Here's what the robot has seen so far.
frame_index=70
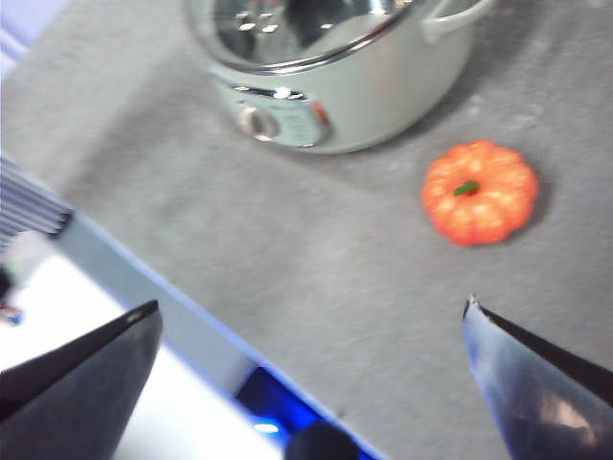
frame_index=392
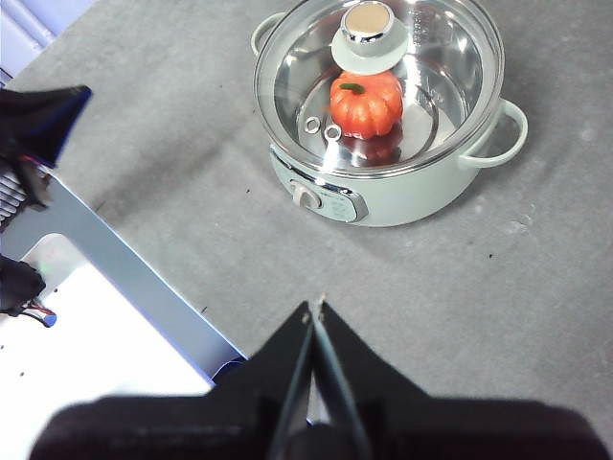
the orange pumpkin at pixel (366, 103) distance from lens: 0.44 metres
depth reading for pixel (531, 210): 0.48 metres
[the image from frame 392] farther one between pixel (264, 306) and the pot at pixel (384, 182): pixel (264, 306)
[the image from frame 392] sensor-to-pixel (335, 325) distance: 0.11 metres
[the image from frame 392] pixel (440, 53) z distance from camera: 0.47 metres
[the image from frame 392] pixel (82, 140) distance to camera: 0.64 metres
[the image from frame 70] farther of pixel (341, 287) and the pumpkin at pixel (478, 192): pixel (341, 287)
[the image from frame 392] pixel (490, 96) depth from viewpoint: 0.39 metres
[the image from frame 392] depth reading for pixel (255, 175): 0.57 metres
